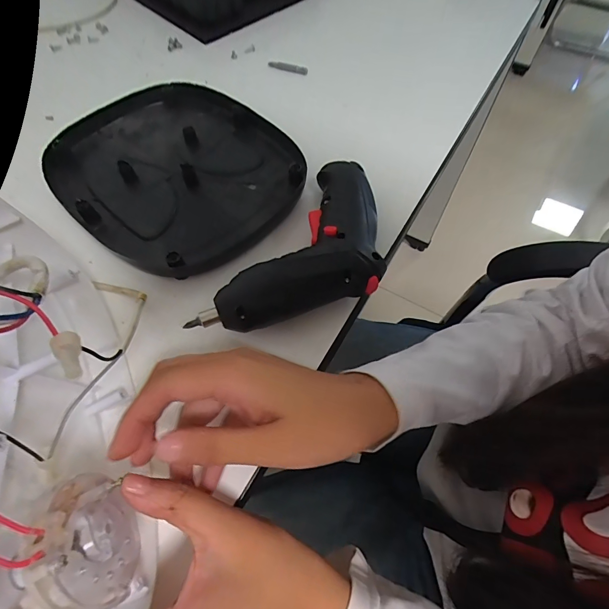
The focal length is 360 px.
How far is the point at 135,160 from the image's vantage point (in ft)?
1.118

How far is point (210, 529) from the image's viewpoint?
174 millimetres

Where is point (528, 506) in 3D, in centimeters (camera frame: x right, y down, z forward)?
(13.9, 12.5, 22.3)

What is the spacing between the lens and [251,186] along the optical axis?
32.4cm

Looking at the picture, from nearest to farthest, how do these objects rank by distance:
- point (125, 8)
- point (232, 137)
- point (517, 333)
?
point (517, 333) → point (232, 137) → point (125, 8)

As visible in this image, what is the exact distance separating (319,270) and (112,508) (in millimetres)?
166

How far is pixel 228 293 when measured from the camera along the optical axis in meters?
0.240

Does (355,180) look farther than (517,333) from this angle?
Yes

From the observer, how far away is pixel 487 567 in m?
0.228

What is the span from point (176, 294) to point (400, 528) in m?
0.320

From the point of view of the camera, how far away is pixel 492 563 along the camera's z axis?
0.746ft

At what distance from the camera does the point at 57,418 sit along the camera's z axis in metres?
0.194

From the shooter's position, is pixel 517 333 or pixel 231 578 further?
pixel 517 333

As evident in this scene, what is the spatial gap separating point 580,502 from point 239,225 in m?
0.296

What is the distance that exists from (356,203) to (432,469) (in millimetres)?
249

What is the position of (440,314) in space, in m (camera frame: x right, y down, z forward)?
(0.422, 0.031, 1.123)

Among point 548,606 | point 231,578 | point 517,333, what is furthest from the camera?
point 517,333

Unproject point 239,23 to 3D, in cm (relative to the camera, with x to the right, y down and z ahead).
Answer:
(-8.8, -38.0, 48.8)

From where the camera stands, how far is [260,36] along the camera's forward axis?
0.523m

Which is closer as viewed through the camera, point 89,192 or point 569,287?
point 569,287

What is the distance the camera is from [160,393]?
175 mm

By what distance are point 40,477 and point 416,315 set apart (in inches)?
41.89

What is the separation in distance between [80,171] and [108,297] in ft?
0.458
